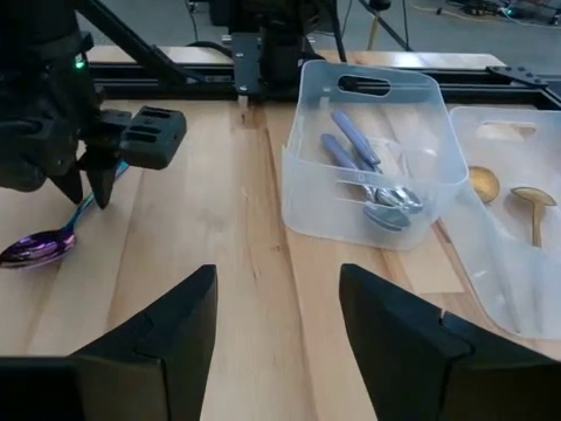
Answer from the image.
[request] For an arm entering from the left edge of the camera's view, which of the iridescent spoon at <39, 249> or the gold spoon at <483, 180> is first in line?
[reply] The iridescent spoon.
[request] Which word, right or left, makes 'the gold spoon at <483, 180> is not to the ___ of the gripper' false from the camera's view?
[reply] Right.
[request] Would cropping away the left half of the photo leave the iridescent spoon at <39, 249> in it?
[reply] No.
